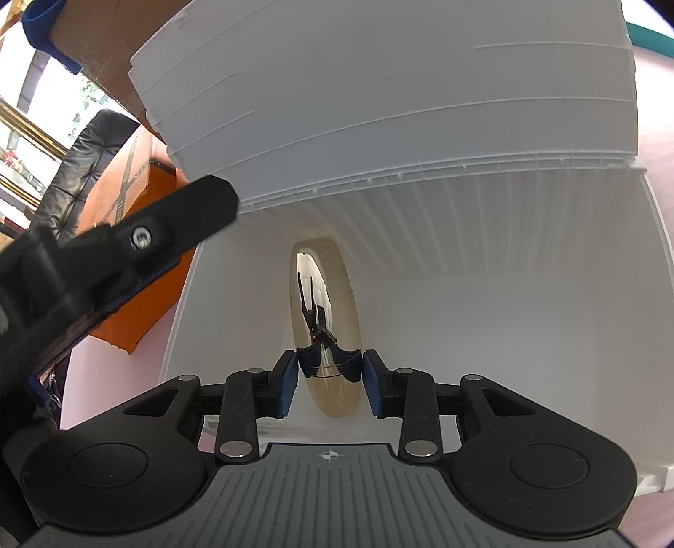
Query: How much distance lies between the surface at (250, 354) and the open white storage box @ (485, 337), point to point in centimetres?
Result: 14.3
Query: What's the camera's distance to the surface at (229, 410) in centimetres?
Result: 7.1
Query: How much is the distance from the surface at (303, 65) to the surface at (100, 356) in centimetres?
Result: 46.0
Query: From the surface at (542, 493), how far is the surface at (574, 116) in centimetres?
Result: 11.1
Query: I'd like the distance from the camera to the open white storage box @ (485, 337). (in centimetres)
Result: 15.5
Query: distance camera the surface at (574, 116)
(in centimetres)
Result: 7.2
